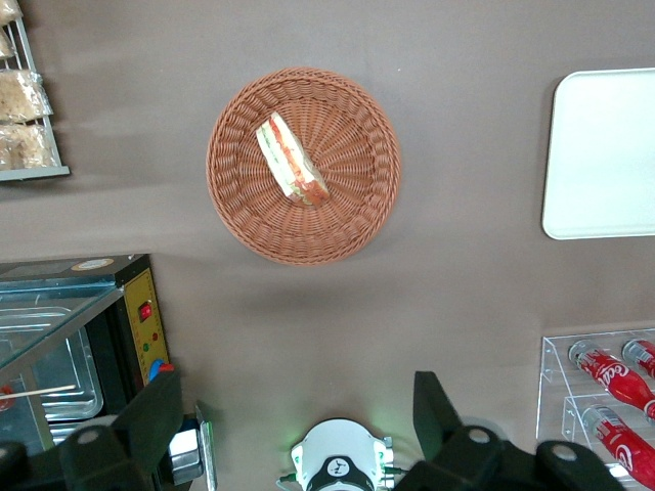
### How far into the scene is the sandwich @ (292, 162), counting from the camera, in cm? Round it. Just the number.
54

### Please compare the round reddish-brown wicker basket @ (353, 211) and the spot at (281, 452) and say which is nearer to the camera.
round reddish-brown wicker basket @ (353, 211)

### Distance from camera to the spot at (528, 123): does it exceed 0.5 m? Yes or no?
Yes

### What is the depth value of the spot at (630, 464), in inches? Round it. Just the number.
23

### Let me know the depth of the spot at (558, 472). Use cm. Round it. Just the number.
9

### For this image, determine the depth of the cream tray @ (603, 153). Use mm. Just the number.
640

